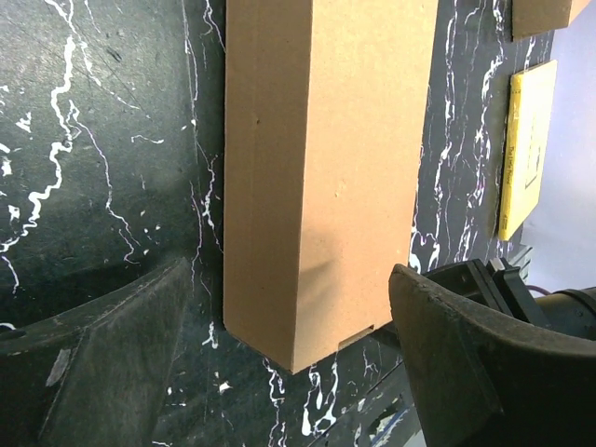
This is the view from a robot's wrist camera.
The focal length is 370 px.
> The spot at x=254, y=283 — depth?
(A) 16 cm
(B) 70 cm
(C) 143 cm
(D) 34 cm
A
> In this picture, how far from the camera is the spot at x=36, y=42?
(A) 28 cm
(B) 18 cm
(C) 11 cm
C
> Which one is less deep in the scene, the spot at x=457, y=110 or the spot at x=243, y=356?
(A) the spot at x=457, y=110
(B) the spot at x=243, y=356
B
> Depth to the spot at x=585, y=237, please.
(A) 28 cm
(B) 41 cm
(C) 60 cm
(D) 86 cm
C
> From where this photo was taken, how far away is the spot at x=387, y=419?
(A) 80 cm
(B) 171 cm
(C) 37 cm
C
> Range to the spot at x=262, y=61?
(A) 15 cm
(B) 9 cm
(C) 6 cm
A
